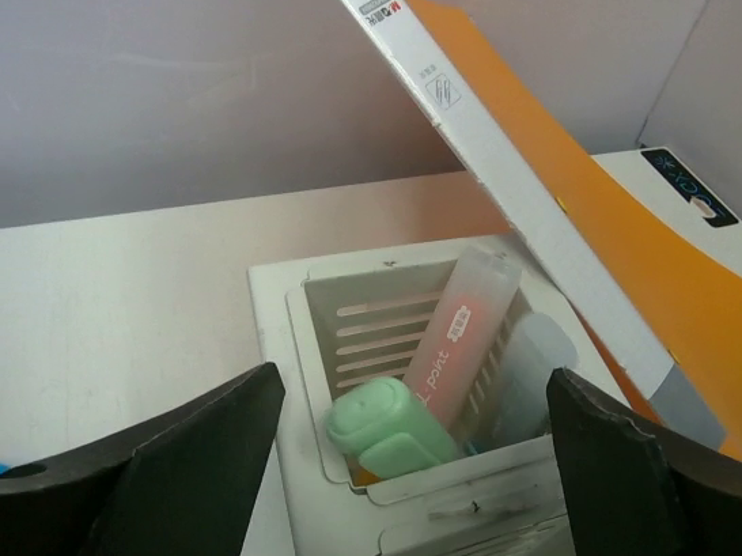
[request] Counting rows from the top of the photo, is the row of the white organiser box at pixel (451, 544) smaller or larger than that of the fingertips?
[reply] larger
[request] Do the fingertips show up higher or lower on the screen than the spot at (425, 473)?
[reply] higher
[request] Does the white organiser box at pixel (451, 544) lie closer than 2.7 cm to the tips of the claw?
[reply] no
